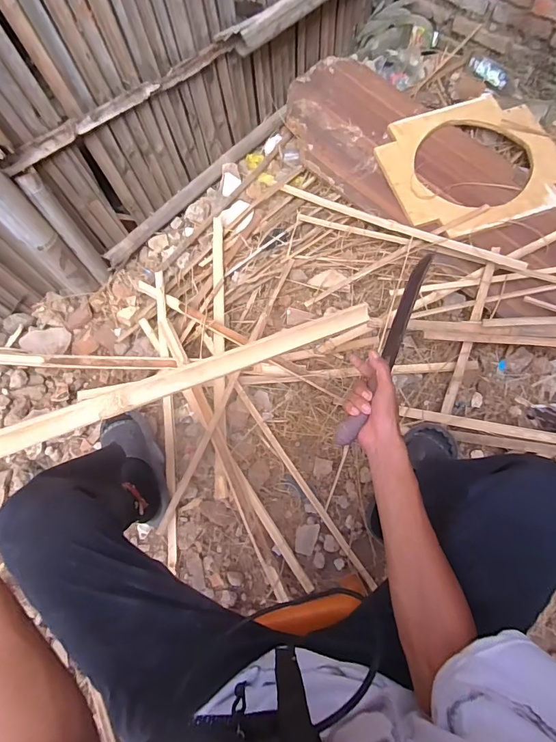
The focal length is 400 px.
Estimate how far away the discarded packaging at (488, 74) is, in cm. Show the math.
Edges: (470, 58), (506, 85)
True size ~ 15.2 cm
Apparent size = sqrt((506 - 470)**2 + (85 - 58)**2) = 45 px
Depth = focal length * true size / apparent size = 400 * 15.2 / 45 = 135.1 cm
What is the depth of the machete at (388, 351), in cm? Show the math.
Edges: (432, 254), (342, 446)
True size ~ 34.9 cm
Apparent size = sqrt((432 - 342)**2 + (446 - 254)**2) = 212 px
Depth = focal length * true size / apparent size = 400 * 34.9 / 212 = 65.8 cm
